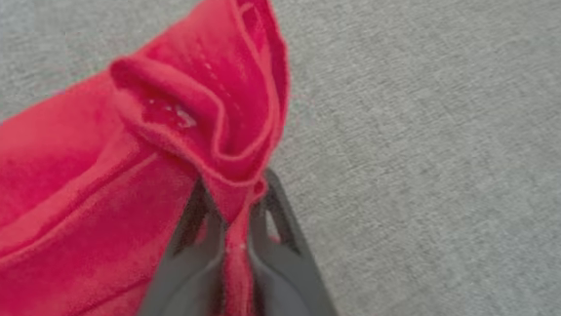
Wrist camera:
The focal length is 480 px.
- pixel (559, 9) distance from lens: 18.7 cm
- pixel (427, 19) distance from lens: 17.6 cm
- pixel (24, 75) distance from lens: 14.7 cm
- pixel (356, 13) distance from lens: 17.3 cm
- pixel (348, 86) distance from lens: 15.8 cm
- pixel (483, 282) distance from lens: 13.5 cm
